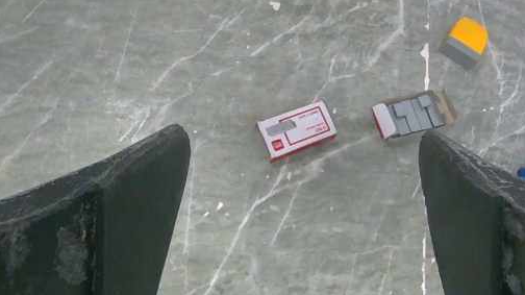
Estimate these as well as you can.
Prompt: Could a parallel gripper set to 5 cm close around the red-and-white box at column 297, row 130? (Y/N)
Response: Y

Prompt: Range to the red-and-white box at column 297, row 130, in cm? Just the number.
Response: 42.3

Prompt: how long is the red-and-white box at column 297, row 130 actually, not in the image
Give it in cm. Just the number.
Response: 6.8

